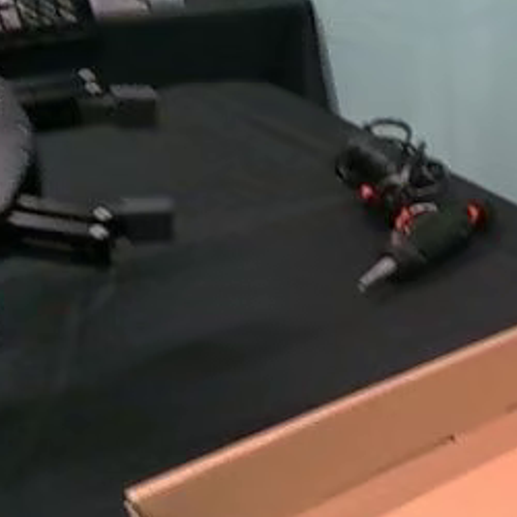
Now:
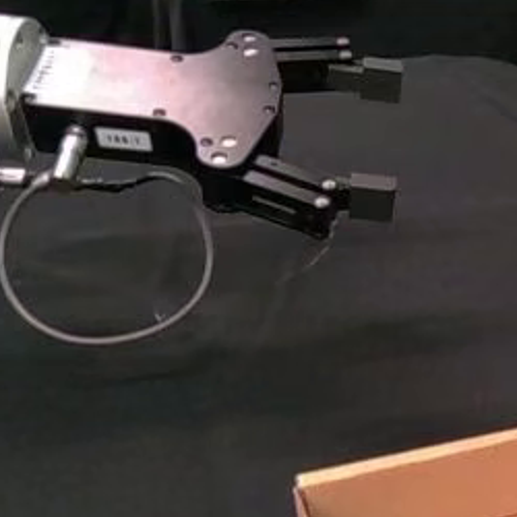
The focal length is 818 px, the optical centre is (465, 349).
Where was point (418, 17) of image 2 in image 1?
[161, 50]
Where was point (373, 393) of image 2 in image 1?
[189, 410]
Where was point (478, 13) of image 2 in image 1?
[222, 39]
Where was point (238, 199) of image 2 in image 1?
[8, 244]
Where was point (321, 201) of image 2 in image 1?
[98, 231]
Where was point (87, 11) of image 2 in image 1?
out of view
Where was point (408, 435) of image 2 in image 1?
[233, 440]
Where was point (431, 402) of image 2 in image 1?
[249, 406]
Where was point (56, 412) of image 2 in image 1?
out of view
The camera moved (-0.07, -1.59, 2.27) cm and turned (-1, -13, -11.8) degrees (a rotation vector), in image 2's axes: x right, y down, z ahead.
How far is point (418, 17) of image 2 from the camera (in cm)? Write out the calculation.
Same point in image 1: (161, 50)
Lens distortion: small
Corrected for the turn = (161, 50) rotated by (1, 13, 11.8) degrees = (421, 13)
Shift in y = 13 - 17 = -4 px, too small to triangulate
Depth: about 116.8 cm
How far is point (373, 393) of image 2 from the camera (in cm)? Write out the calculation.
Same point in image 1: (189, 410)
Lens distortion: small
Corrected for the turn = (189, 410) rotated by (1, 13, 11.8) degrees = (378, 357)
Shift in y = 357 - 393 = -36 px
Pixels from centre = 357 - 349 = 8 px
Depth = (focal length * move down - pixels from centre * move ahead) / shift = (818 * (-1.59) - 8 * 2.27) / (-36) = (-1300.62 - 18.16) / (-36) = -1318.78 / (-36) = 36.6 cm
